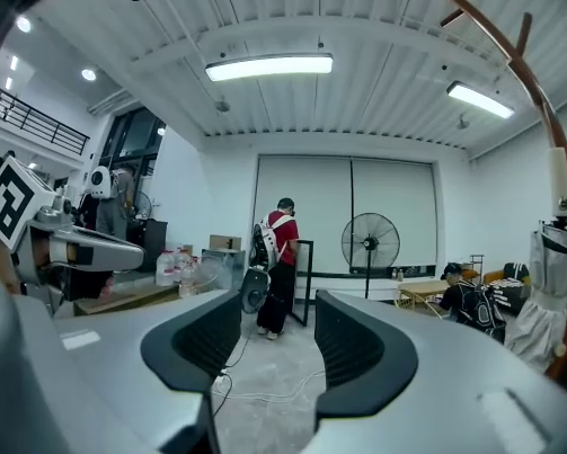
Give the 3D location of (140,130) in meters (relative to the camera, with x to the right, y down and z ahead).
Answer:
(-4.383, -2.859, 3.697)

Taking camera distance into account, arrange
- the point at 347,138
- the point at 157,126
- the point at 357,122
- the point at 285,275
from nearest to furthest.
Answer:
the point at 285,275
the point at 357,122
the point at 347,138
the point at 157,126

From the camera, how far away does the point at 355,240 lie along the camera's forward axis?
2.191 meters

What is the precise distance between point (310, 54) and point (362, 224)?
6.392 ft

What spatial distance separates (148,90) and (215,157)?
5.539ft

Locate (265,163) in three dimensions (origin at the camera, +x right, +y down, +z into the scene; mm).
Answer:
(-336, -1183, 3031)

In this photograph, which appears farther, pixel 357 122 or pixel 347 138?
pixel 347 138

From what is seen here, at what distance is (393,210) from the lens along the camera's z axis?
9.025 feet

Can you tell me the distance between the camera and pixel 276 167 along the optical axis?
9.856ft

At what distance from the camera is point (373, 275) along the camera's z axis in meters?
2.749

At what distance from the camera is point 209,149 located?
9.846 ft

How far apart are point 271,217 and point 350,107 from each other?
74.95 inches

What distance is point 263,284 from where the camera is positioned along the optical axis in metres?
1.578

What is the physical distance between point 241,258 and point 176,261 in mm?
1026

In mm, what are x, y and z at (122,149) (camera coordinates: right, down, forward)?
(-5110, -2330, 3742)

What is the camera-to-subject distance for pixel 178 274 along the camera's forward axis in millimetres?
2317

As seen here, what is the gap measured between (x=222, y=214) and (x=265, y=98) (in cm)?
199.9

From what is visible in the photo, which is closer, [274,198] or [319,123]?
[319,123]

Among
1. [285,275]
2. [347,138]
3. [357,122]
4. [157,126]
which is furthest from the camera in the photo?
[157,126]

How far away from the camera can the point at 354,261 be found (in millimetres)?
2240

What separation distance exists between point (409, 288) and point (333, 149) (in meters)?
2.438

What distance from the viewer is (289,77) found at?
152.6 centimetres

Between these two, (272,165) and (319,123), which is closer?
(319,123)
